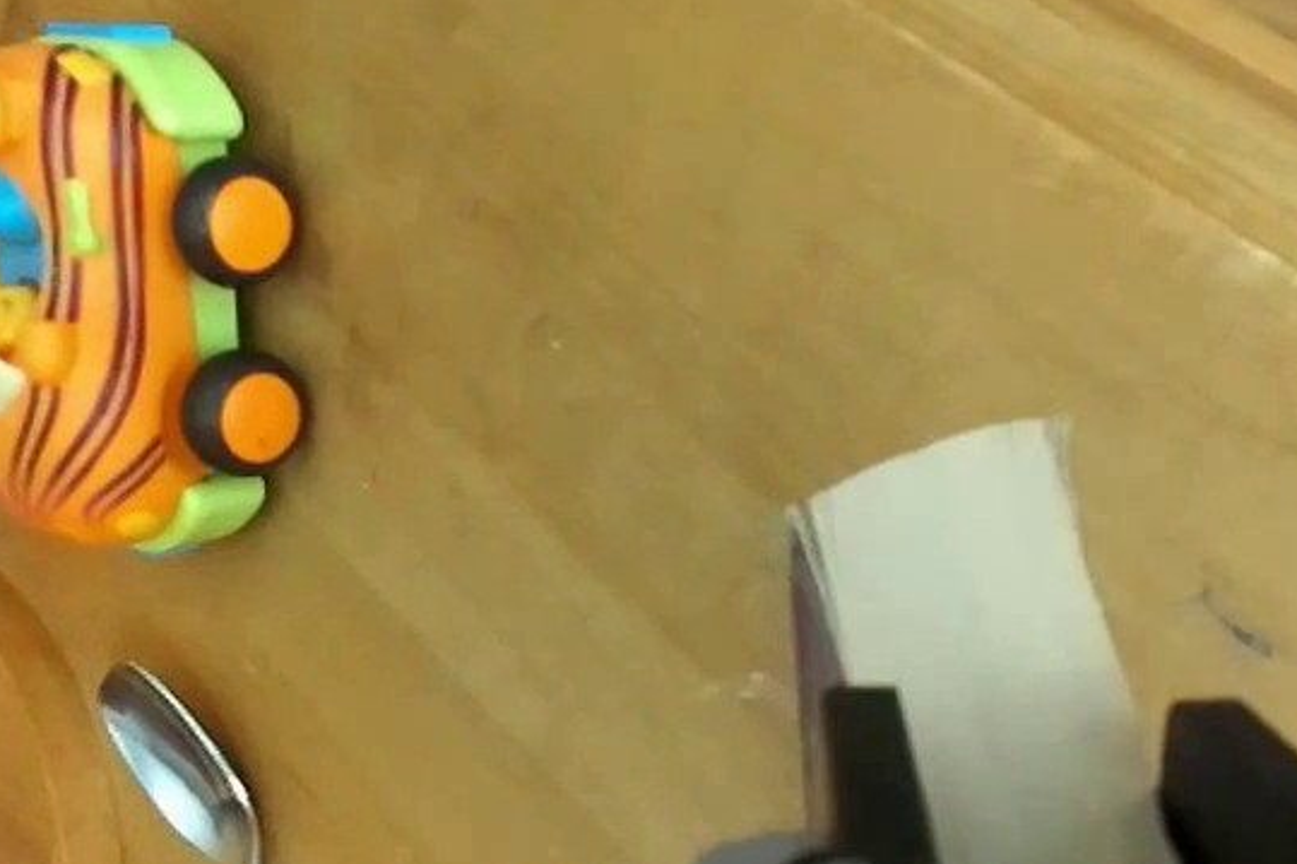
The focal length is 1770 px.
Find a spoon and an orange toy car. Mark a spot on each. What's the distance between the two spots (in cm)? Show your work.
Spoon: at (184, 771), depth ≈ 46.1 cm
Orange toy car: at (119, 415), depth ≈ 38.9 cm
Difference across the image ≈ 8.5 cm
Depth difference = 46.1 - 38.9 = 7.2 cm
Total distance = sqrt(difference across the image^2 + depth difference^2) = sqrt(8.5^2 + 7.2^2) = 11.1 cm
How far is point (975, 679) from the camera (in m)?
0.18
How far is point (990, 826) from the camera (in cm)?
16.8
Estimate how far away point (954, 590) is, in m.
0.18
